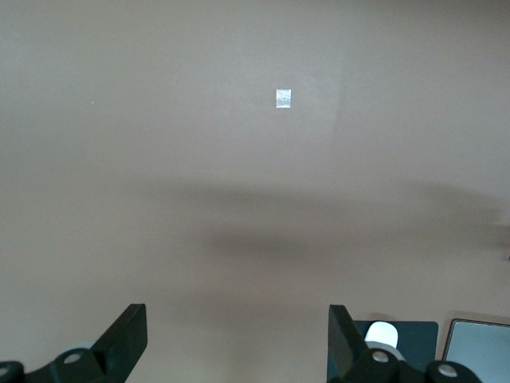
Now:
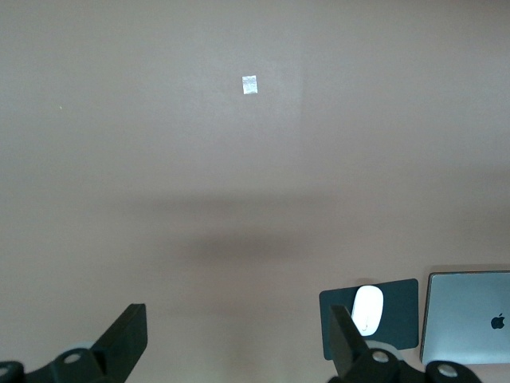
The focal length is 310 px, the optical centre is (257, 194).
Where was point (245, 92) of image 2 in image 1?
[278, 105]
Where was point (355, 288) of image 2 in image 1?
[369, 322]
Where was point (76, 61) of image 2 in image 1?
[113, 57]
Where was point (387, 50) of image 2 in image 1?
[435, 76]
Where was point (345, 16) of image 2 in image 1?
[393, 36]
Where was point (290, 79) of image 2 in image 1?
[326, 97]
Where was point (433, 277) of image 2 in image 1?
[455, 323]
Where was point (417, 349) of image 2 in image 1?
out of view
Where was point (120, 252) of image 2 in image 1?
[133, 252]
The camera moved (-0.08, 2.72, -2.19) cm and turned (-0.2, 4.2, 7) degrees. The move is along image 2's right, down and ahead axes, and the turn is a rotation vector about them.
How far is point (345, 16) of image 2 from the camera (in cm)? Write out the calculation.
Same point in image 1: (393, 36)
Lens distortion: small
Corrected for the turn = (393, 36) rotated by (0.2, -4.2, -7) degrees = (347, 25)
Disparity in y = 25 - 16 = 9 px, too small to triangulate
Estimated depth ≈ 52.3 cm
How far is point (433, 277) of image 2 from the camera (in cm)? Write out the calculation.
Same point in image 1: (455, 323)
Lens distortion: small
Corrected for the turn = (455, 323) rotated by (0.2, -4.2, -7) degrees = (437, 294)
Disparity in y = 294 - 277 = 17 px
Pixels from centre = 294 - 194 = 100 px
Depth = (focal length · move down - pixels from centre · move ahead) / disparity = (310 · 2.72 - 100 · (-2.19)) / 17 = (843.2 - (-219)) / 17 = 1062.2 / 17 = 62.5 cm
